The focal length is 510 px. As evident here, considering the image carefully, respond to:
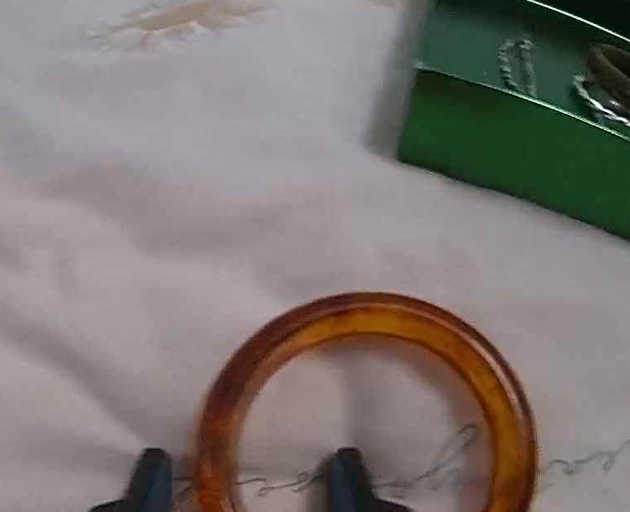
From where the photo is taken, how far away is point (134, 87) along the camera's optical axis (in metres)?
0.176

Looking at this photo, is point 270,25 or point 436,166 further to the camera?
point 270,25

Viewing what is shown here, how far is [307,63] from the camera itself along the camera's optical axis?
0.623 feet

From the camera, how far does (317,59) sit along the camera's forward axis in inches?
7.57

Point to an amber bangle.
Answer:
(367, 309)

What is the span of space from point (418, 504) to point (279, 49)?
0.173 m

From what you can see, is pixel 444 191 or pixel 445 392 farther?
pixel 444 191

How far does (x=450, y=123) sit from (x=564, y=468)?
3.80 inches

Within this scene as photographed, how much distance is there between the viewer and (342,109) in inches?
6.69

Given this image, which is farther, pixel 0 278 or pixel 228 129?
pixel 228 129

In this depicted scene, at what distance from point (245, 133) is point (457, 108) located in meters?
0.066

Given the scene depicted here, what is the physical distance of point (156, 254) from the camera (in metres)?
0.127

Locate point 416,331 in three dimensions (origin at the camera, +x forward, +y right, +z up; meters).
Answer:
(0.112, 0.023, -0.017)

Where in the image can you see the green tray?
(590, 170)

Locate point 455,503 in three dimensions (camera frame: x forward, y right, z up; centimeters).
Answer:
(9.3, 3.0, -5.0)

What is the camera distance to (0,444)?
9.1cm

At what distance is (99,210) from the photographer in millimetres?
135

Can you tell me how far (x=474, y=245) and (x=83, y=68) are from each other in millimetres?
166

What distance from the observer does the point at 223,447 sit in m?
0.091
